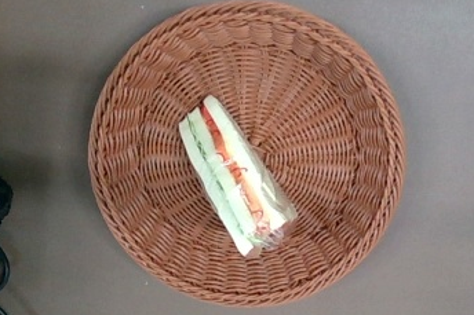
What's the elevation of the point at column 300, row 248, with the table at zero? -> About 2.2 centimetres.
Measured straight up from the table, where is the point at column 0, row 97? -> About 0.0 centimetres.
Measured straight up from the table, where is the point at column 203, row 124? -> About 5.3 centimetres.
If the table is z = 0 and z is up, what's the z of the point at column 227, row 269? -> About 2.5 centimetres.
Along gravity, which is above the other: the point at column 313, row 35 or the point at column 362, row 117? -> The point at column 313, row 35.
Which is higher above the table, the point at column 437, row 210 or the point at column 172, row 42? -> The point at column 172, row 42.
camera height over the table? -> About 53.6 centimetres.
